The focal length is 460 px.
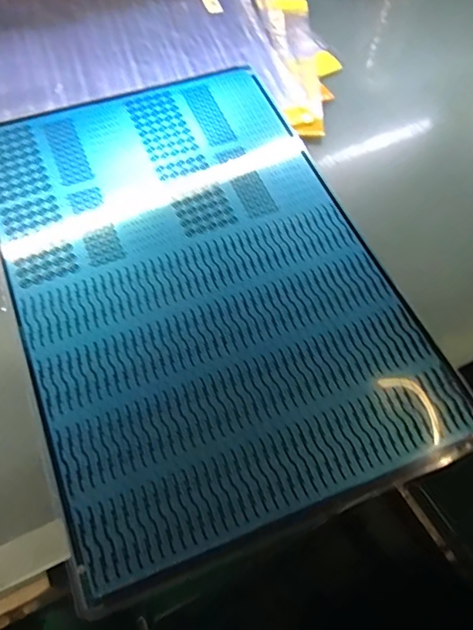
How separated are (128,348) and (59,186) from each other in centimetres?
21.4

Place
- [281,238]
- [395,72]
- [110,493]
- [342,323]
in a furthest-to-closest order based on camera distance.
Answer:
[395,72], [281,238], [342,323], [110,493]

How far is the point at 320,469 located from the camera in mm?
372

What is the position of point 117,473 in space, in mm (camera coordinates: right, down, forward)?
(-95, 127, 357)

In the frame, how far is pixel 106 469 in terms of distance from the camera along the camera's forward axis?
357 millimetres

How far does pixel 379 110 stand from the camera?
2.983ft

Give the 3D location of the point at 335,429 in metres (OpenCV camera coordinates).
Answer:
(0.082, 0.097, 0.389)

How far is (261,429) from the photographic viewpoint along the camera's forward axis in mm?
384

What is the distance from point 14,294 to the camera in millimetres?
430

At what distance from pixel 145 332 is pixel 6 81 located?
390 mm

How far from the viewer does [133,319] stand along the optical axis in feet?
1.405

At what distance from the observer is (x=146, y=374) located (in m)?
0.402

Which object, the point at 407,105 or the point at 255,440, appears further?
the point at 407,105

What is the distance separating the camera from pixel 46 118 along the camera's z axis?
54.0 cm

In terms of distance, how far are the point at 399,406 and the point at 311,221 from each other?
0.688 feet

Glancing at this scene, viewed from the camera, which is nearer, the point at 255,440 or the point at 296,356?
the point at 255,440

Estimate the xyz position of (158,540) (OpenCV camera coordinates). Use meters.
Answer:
(-0.059, 0.170, 0.334)

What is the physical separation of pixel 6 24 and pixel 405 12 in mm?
611

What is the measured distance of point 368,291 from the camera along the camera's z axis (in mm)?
460

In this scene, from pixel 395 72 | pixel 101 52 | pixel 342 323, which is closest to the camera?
pixel 342 323

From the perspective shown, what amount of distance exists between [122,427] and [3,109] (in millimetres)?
418

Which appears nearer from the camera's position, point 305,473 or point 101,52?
point 305,473

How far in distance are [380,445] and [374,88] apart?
0.728 m
